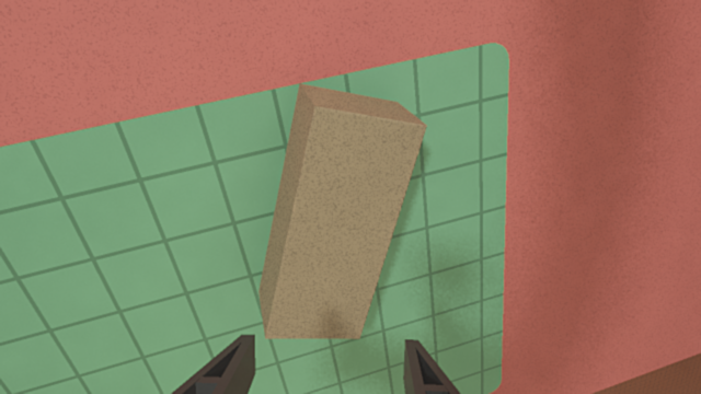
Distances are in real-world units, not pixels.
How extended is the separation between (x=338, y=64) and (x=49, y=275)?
0.201 metres

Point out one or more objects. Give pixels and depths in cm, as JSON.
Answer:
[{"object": "box", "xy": [335, 212], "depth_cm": 24.2}]

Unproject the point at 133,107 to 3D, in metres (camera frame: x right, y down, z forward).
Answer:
(-0.110, -0.045, 0.238)

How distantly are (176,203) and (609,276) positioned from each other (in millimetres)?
345

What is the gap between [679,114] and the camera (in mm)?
333

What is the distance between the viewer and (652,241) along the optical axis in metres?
0.387

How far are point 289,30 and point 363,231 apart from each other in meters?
0.111

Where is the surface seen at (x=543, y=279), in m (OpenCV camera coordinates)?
(0.154, 0.066, 0.374)

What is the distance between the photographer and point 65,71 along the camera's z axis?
22.3cm

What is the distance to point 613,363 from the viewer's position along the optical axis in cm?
45.3

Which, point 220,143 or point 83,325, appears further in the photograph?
point 83,325

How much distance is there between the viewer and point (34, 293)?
0.268 m

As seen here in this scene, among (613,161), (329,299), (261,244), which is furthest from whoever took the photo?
(613,161)

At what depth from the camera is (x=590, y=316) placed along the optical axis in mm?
411

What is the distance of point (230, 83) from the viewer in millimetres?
245

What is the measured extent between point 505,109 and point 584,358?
0.908ft

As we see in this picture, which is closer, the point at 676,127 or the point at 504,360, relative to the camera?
the point at 676,127

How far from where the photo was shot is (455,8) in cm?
25.8
